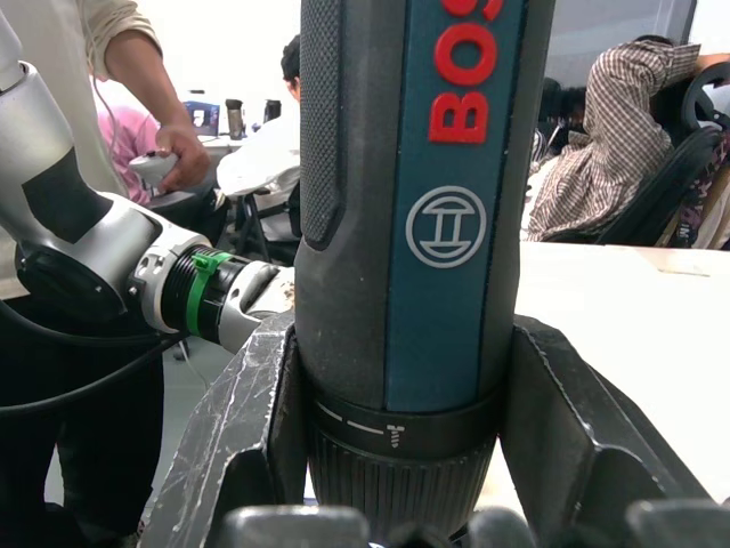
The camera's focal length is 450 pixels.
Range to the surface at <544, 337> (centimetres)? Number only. 7.4
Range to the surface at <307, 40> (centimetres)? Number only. 6.4
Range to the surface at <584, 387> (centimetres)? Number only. 6.4
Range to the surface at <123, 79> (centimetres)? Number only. 67.4
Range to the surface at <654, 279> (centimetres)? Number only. 52.2
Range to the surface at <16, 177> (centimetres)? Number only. 22.2
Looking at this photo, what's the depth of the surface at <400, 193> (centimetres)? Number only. 6.1
